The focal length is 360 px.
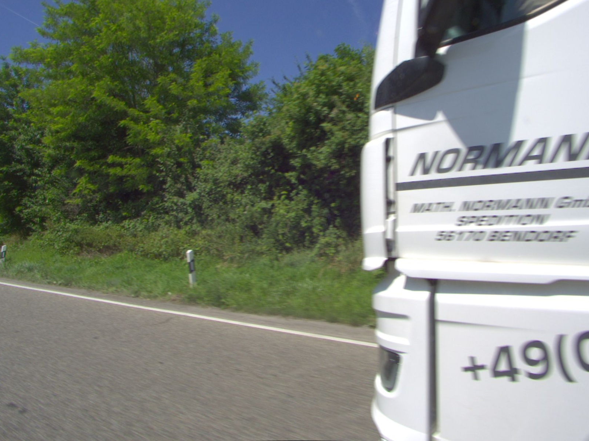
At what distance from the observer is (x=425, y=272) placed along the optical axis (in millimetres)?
7666

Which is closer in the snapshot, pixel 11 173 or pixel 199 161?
pixel 199 161

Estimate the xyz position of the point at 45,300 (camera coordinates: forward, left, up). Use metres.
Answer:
(7.76, 5.33, -1.66)

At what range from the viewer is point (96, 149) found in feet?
56.0

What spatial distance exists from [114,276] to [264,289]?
4613 millimetres

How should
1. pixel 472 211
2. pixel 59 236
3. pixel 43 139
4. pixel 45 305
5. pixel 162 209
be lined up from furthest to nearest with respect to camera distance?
pixel 43 139, pixel 59 236, pixel 162 209, pixel 45 305, pixel 472 211

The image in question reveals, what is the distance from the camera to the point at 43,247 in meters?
16.9

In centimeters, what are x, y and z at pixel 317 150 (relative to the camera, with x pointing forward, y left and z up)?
(1004, -63, 187)

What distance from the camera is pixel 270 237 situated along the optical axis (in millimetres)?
10318

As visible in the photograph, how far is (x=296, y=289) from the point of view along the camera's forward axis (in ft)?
24.6

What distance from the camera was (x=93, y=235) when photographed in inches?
577

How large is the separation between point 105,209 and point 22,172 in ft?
23.8

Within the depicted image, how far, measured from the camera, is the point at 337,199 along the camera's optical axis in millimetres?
10461

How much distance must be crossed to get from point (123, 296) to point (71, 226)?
32.7 feet

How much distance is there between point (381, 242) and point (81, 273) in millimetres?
8877

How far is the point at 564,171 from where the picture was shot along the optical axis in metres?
1.08

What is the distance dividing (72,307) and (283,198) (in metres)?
5.92

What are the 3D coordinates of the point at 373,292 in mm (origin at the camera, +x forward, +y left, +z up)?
(7388, -1625, -1422)

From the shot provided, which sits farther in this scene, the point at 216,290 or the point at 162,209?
the point at 162,209

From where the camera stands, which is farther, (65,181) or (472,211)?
(65,181)

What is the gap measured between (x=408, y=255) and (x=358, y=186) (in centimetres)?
242

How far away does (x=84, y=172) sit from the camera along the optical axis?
1697 cm

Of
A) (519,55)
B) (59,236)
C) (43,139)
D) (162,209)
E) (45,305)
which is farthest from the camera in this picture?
(43,139)
